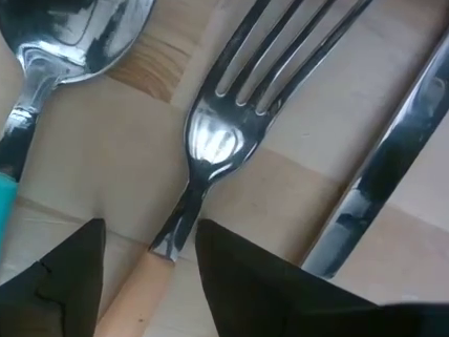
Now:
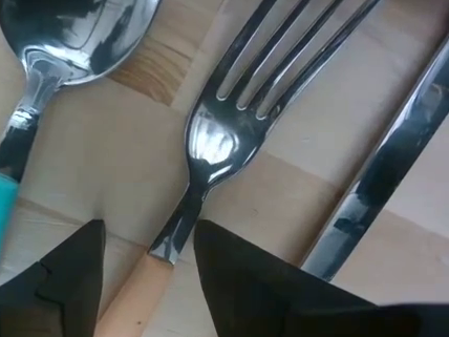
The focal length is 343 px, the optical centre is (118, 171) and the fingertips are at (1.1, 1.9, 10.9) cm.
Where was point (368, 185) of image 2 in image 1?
[370, 181]
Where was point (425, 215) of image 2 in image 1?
[431, 210]
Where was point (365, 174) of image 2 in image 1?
[367, 170]
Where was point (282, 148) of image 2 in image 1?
[282, 144]
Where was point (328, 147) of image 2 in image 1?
[330, 141]
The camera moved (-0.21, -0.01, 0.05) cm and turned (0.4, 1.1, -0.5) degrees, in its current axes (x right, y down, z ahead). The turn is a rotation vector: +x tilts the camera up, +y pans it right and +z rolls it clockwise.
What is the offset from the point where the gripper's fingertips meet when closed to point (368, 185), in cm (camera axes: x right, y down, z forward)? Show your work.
In image 1: (370, 181)
Lens distortion: small
Corrected for the turn = (370, 181) rotated by (-0.4, -1.1, 0.5) degrees = (360, 185)
Parallax in x = 360 - 368 = -8 px, too small to triangulate
Estimated depth ≈ 9.7 cm
Right of the camera = (x - centre x) * depth / focal length = (368 - 118) * 9.7 / 343 = 7.1 cm
Down from the camera = (y - centre y) * depth / focal length = (185 - 171) * 9.7 / 343 = 0.4 cm
Offset = (right, down, depth) - fingertips = (7.1, 0.4, 9.7) - (1.1, 1.9, 10.9) = (6.0, -1.5, -1.2) cm
Would the fingertips close on that exact spot? no
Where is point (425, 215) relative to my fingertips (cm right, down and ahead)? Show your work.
In image 1: (431, 210)
Lens distortion: small
Corrected for the turn = (431, 210) rotated by (-0.4, -1.1, 0.5) degrees = (419, 214)
Parallax in x = 419 - 425 = -6 px, too small to triangulate
Estimated depth ≈ 10.5 cm
Right of the camera = (x - centre x) * depth / focal length = (425 - 118) * 10.5 / 343 = 9.4 cm
Down from the camera = (y - centre y) * depth / focal length = (215 - 171) * 10.5 / 343 = 1.3 cm
Offset = (right, down, depth) - fingertips = (9.4, 1.3, 10.5) - (1.1, 1.9, 10.9) = (8.3, -0.6, -0.4) cm
Would the fingertips close on that exact spot? no
